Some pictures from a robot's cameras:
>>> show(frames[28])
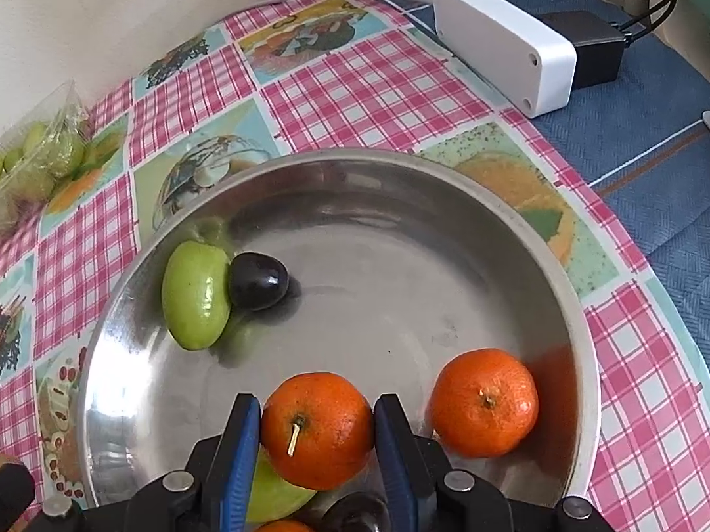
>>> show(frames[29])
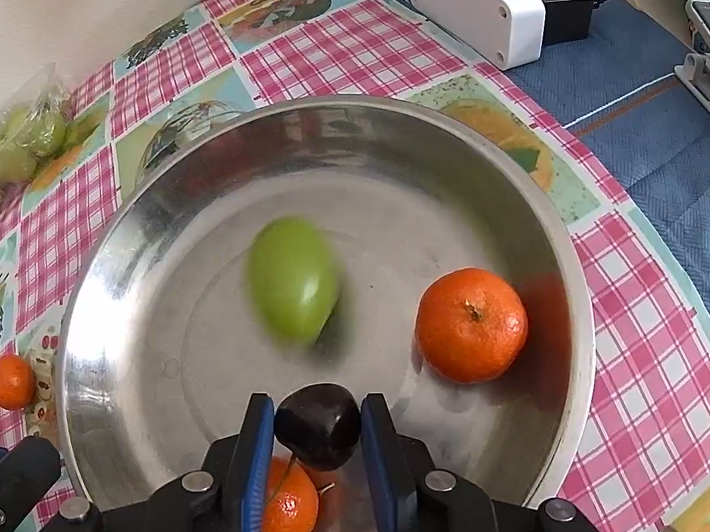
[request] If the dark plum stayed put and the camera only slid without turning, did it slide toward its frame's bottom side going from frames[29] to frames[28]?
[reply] Yes
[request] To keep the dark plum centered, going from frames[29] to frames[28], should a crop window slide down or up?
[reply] Up
